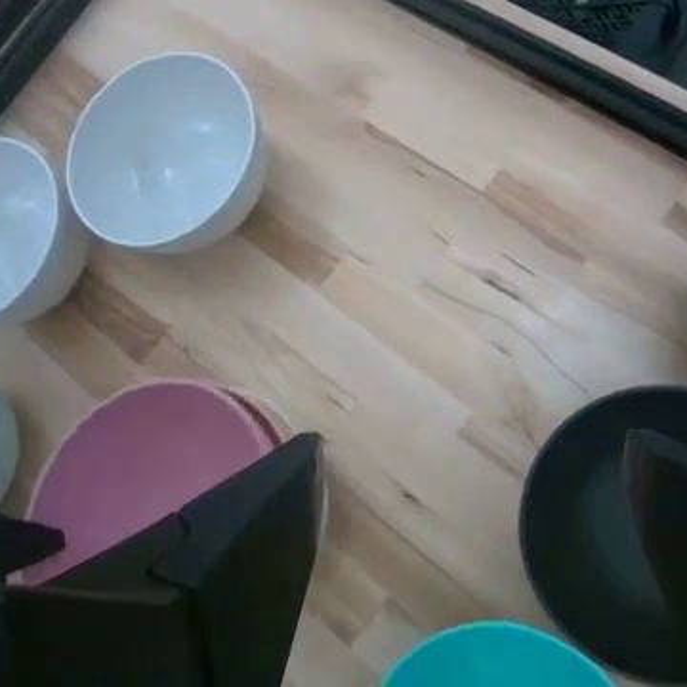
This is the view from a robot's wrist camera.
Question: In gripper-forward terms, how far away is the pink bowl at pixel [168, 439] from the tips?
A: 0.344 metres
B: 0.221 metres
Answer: B

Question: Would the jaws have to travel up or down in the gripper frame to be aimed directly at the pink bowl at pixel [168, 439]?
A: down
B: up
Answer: A

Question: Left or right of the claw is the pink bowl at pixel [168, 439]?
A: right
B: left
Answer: B

